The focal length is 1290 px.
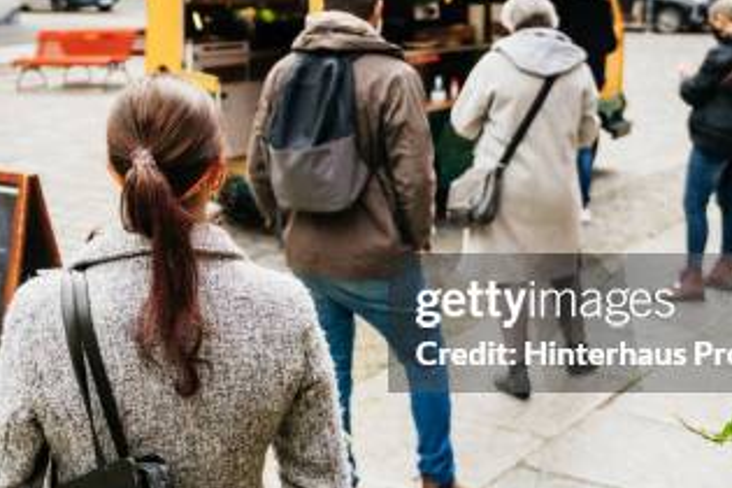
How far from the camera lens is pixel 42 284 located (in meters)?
2.29

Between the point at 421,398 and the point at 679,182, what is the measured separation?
24.3 feet

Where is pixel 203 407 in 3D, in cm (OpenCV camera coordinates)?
(-28, 28, 225)

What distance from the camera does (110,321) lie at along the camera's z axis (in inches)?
86.6

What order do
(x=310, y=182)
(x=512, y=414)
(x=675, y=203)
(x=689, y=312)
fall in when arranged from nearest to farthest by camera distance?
1. (x=310, y=182)
2. (x=512, y=414)
3. (x=689, y=312)
4. (x=675, y=203)

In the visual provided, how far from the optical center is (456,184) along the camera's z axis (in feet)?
19.5

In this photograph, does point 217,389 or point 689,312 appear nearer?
point 217,389

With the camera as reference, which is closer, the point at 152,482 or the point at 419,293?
the point at 152,482

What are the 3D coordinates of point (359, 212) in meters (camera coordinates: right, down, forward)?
(-0.03, -0.11, 4.49)

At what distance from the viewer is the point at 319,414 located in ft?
7.86

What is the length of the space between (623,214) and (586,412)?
14.5 ft

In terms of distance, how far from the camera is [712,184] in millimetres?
7519

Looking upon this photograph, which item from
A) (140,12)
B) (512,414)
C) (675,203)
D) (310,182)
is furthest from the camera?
(140,12)

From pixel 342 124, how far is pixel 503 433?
199cm

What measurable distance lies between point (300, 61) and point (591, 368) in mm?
2782

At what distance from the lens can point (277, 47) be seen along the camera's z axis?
10491mm

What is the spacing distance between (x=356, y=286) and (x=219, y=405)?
2275 millimetres

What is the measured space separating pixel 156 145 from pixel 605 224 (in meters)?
8.03

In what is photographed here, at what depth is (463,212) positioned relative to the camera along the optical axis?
235 inches

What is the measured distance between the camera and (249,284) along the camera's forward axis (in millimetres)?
2285

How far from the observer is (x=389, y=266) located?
177 inches

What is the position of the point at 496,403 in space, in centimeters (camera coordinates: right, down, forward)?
(61, 75, 620)

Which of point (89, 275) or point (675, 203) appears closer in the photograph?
point (89, 275)
